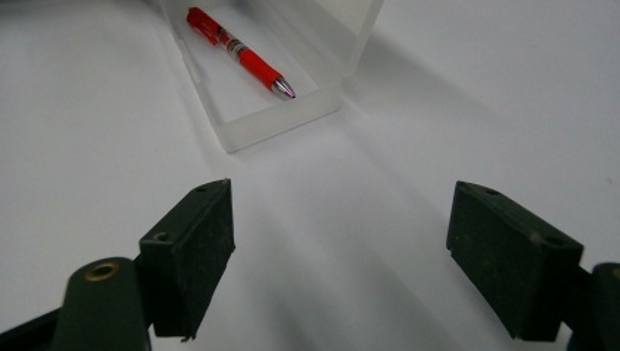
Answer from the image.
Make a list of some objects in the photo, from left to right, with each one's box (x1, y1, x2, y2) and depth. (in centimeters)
1. white plastic box: [159, 0, 383, 152]; 19.3 cm
2. red pen: [187, 7, 295, 99]; 23.4 cm

